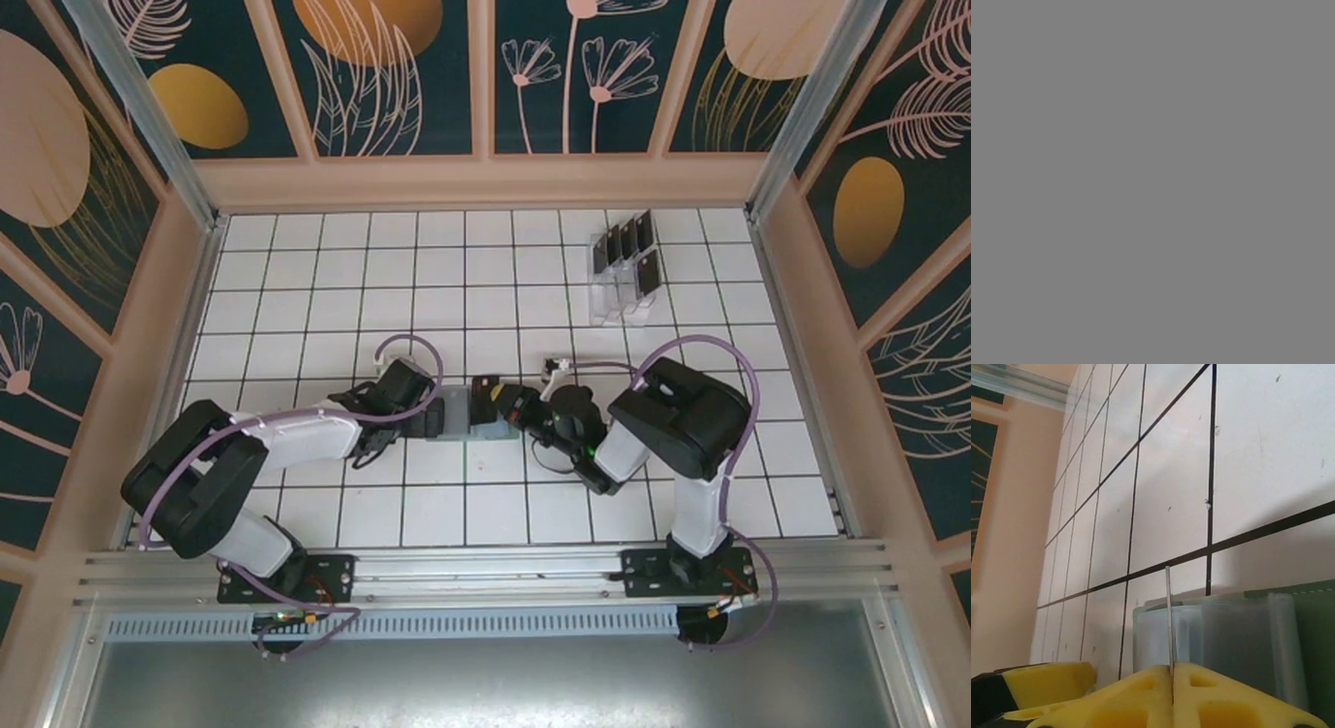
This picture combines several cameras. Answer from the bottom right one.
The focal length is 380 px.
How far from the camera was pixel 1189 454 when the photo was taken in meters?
0.198

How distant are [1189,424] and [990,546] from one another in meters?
0.556

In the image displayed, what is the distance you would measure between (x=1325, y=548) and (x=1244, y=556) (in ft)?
0.125

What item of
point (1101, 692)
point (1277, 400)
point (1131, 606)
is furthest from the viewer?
point (1131, 606)

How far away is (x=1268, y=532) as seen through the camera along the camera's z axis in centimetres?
13.2

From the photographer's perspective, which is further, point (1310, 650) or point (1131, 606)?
point (1131, 606)

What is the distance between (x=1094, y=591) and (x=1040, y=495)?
441mm

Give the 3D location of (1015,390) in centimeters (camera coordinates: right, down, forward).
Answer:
(-25.6, -29.1, 72.0)

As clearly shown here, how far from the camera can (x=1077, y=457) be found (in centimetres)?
50.6

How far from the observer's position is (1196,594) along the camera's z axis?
169 mm

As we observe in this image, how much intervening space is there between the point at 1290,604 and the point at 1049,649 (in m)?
0.413

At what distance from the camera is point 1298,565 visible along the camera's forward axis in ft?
0.382

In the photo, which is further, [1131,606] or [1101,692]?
[1131,606]

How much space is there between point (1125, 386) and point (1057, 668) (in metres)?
0.241

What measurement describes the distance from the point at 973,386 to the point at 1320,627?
78.8 centimetres

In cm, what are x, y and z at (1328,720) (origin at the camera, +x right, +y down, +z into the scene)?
(4.5, 4.5, 9.6)

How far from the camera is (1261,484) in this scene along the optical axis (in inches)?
5.49

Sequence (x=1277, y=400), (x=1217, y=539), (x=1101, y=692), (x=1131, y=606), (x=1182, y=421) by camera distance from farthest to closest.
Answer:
(x=1131, y=606), (x=1182, y=421), (x=1217, y=539), (x=1277, y=400), (x=1101, y=692)

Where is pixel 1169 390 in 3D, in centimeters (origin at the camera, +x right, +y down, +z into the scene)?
(1.0, -9.7, 23.8)

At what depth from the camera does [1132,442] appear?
291 millimetres

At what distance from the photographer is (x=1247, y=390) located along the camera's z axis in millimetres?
158

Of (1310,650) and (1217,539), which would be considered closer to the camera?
(1310,650)

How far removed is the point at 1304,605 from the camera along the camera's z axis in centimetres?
10.9
